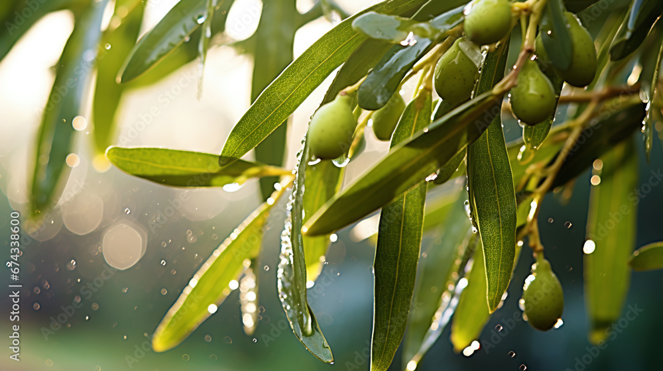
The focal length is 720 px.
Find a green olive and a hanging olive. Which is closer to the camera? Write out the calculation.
Green olive: at (580, 55), depth ≈ 16.9 cm
Hanging olive: at (543, 297), depth ≈ 23.0 cm
Comparison: 16.9 < 23.0
Closer: green olive
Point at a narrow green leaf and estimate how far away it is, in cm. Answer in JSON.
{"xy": [298, 273], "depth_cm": 18.2}
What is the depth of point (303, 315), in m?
0.18
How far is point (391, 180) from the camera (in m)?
0.16
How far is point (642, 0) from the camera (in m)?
0.19
